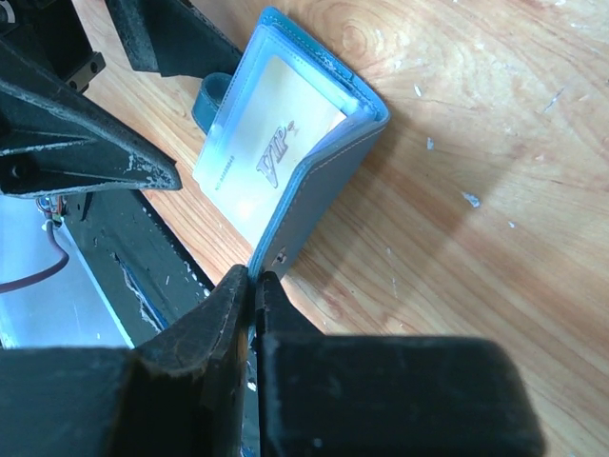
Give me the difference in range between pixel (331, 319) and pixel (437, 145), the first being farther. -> Something like 44 millimeters.
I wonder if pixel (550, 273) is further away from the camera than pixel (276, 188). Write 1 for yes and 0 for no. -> 0
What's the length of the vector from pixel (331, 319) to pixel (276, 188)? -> I get 70 millimeters.
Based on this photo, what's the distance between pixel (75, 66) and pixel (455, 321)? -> That's roughly 224 millimeters.
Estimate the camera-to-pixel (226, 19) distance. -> About 227 millimeters from the camera.
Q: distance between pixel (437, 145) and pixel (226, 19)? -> Around 145 millimeters, point to point.
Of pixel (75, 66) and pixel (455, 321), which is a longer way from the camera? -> The farther one is pixel (75, 66).
